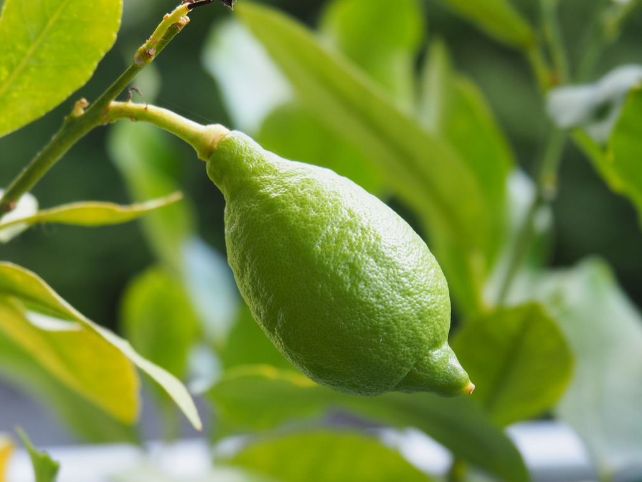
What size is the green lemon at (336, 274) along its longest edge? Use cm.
It measures roughly 7.8 cm.
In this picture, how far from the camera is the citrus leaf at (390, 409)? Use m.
The camera is 0.396 m from the citrus leaf at (390, 409).
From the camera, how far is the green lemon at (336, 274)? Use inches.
Depth: 10.3 in.
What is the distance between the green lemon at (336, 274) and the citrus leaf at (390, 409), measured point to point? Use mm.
144 mm or so.
